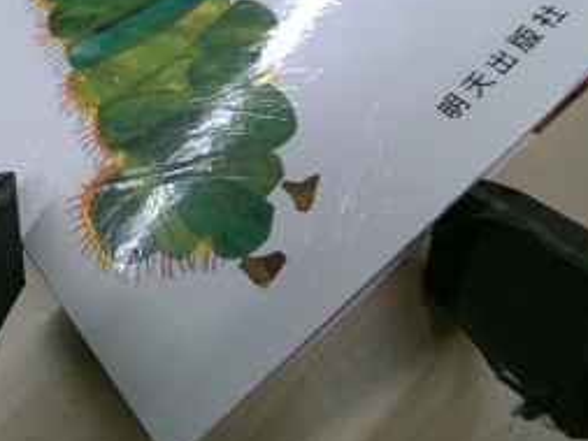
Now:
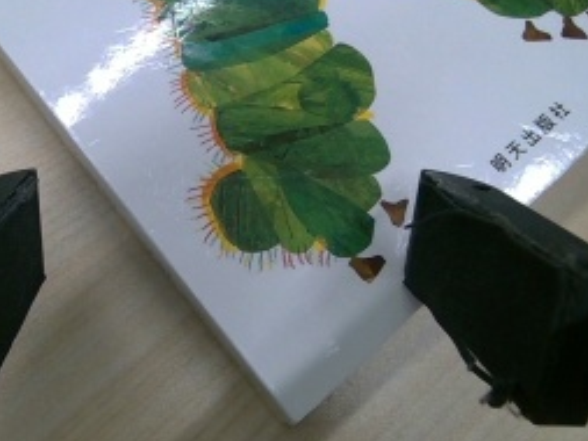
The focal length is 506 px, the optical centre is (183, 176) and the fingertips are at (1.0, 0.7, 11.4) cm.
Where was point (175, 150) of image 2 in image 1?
[56, 159]
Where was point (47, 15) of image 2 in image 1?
out of view
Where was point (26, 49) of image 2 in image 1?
out of view
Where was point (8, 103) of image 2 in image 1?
out of view
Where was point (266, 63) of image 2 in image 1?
[153, 44]
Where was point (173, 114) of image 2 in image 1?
[57, 121]
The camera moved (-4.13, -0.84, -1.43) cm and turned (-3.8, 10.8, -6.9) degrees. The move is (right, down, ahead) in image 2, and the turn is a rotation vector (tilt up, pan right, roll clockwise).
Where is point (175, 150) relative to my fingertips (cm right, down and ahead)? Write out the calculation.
In image 1: (56, 159)
Lens distortion: small
With the camera's turn undone = (56, 159) rotated by (3.8, -10.8, 6.9) degrees = (-47, 101)
Parallax in x = -47 − 175 = -222 px
Pixels from centre = -47 − 183 = -230 px
Depth = (focal length × move right − pixels from centre × move ahead) / parallax = (506 × (-4.13) − (-230) × (-1.43)) / (-222) = (-2089.78 − 328.9) / (-222) = -2418.68 / (-222) = 10.9 cm
Right of the camera = (x − centre x) × depth / focal length = (175 − 183) × 10.9 / 506 = -0.2 cm
Down from the camera = (y − centre y) × depth / focal length = (150 − 176) × 10.9 / 506 = -0.6 cm
From the fingertips = (right, down, depth) − fingertips = (-0.2, -0.6, 10.9) − (1.0, 0.7, 11.4) = (-1.2, -1.3, -0.5) cm
Is that point where the fingertips would close? maybe
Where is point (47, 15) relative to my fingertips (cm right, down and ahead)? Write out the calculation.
In image 1: out of view, so can't triangulate
Depth by eye ≈ 12.9 cm
Right of the camera = (x − centre x) × depth / focal length = (47 − 183) × 12.9 / 506 = -3.5 cm
Down from the camera = (y − centre y) × depth / focal length = (15 − 176) × 12.9 / 506 = -4.1 cm
From the fingertips = (right, down, depth) − fingertips = (-3.5, -4.1, 12.9) − (1.0, 0.7, 11.4) = (-4.5, -4.8, 1.5) cm
Is that point where the fingertips would close? no
